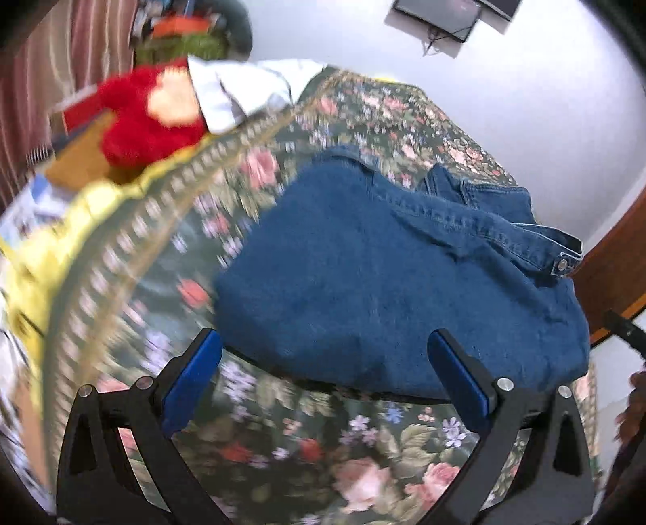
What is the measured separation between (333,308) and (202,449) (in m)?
0.14

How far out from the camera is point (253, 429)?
151 millimetres

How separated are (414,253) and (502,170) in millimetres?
589

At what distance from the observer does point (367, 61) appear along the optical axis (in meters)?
1.02

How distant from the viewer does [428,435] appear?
15.5cm

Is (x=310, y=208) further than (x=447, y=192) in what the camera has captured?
No

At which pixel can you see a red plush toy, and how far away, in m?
(149, 117), 0.258 m

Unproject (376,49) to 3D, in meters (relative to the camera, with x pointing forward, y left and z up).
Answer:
(0.953, -0.279, 1.127)

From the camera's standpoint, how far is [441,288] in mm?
223

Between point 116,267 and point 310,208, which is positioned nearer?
point 116,267

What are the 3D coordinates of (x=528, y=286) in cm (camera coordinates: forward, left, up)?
(23.0, -25.3, -3.3)

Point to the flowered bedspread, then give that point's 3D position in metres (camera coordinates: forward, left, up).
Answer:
(363, 456), at (0.149, -0.031, -0.155)

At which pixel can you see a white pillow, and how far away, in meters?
[242,89], 0.377 meters

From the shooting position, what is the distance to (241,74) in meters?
0.39

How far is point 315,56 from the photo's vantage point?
1.05 metres

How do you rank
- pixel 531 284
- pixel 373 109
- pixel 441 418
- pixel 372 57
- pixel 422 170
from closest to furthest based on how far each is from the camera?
pixel 441 418, pixel 531 284, pixel 422 170, pixel 373 109, pixel 372 57

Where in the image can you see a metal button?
(562, 265)

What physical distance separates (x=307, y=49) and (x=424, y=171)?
1278mm

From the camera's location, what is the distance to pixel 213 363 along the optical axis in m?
0.10

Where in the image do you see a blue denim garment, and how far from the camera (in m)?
(396, 278), 0.205 m

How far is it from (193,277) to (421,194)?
0.26 m

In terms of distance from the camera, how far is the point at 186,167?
20.7cm
